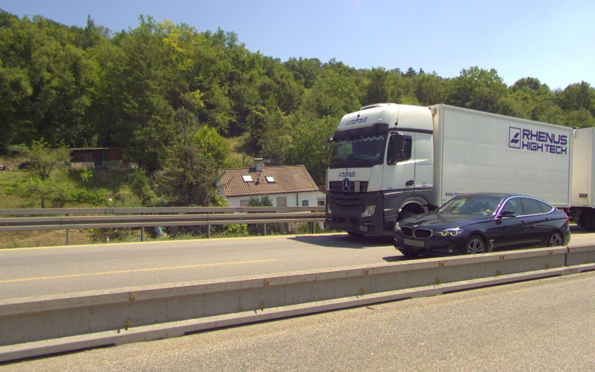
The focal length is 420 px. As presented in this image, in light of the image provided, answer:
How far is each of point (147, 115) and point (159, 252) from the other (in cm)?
6142

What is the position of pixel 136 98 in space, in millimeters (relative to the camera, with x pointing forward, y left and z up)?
(54485, 21511, 11161)

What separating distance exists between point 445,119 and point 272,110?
62.0 metres

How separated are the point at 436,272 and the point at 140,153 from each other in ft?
182

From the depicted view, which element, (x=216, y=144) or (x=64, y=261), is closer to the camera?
(x=64, y=261)

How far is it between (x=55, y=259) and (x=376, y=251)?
695 cm

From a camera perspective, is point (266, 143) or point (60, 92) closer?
point (266, 143)

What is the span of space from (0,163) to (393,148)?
55.9 meters

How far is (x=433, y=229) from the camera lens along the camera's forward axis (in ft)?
32.0

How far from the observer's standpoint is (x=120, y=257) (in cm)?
816

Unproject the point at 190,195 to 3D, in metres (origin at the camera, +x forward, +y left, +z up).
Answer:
(35.18, 9.20, -0.80)

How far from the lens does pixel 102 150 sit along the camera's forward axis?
189 ft

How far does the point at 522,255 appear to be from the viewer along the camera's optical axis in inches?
305

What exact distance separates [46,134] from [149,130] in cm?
1593

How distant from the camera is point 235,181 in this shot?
4626cm

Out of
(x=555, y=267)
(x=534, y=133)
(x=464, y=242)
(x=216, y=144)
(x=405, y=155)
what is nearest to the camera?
(x=555, y=267)

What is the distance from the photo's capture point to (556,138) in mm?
16400

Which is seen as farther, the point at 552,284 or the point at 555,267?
the point at 555,267

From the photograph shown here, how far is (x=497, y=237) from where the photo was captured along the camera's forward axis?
9.27 metres

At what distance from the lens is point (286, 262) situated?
27.1 feet

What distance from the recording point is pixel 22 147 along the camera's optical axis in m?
47.2

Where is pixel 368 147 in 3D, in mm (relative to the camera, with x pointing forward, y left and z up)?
(14452, -2381, 1240)

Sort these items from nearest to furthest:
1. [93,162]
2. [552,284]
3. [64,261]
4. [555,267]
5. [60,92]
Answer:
[552,284]
[64,261]
[555,267]
[93,162]
[60,92]
